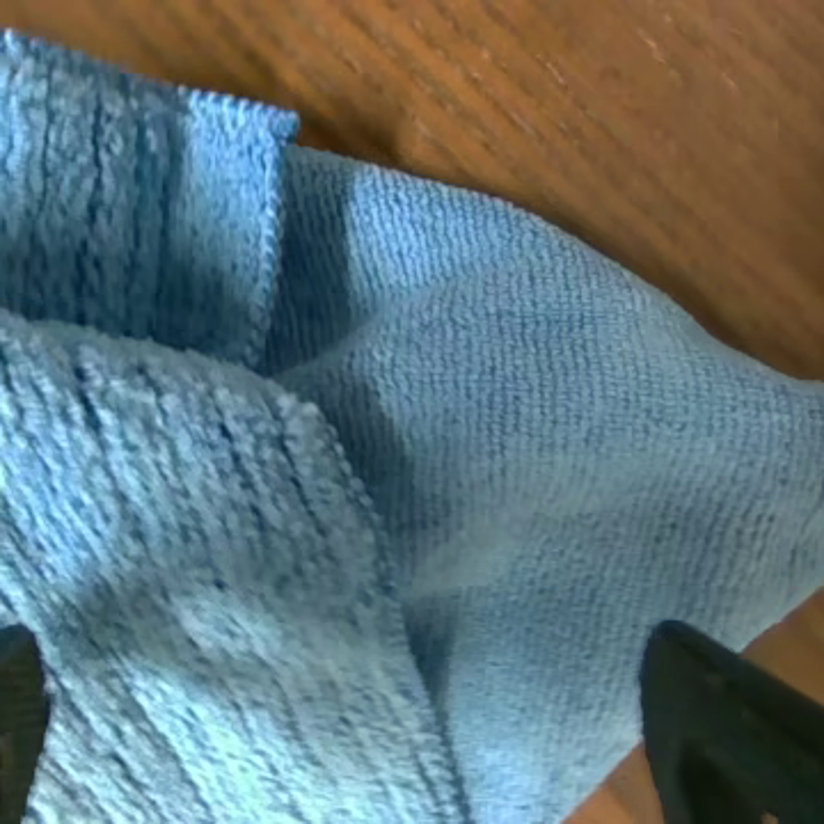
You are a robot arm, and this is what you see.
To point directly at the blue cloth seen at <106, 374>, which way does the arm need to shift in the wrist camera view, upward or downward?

The answer is up.

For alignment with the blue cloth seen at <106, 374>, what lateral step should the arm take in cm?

I'd say 3.1 centimeters left.

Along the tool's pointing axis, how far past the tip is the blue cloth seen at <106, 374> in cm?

Approx. 2.3 centimeters.

